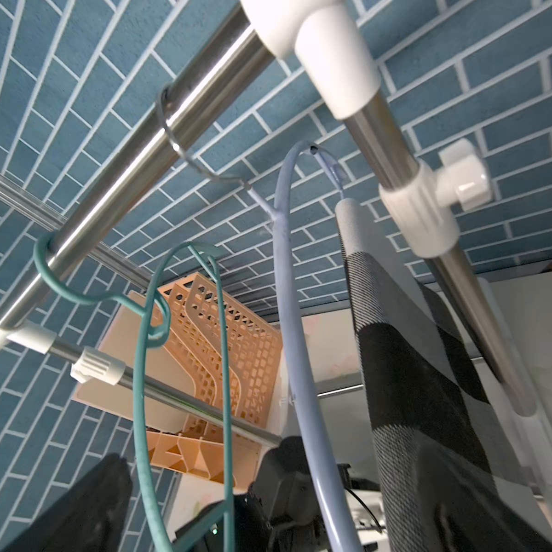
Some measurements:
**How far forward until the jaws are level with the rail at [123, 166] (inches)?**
5

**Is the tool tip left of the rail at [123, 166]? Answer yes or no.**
No

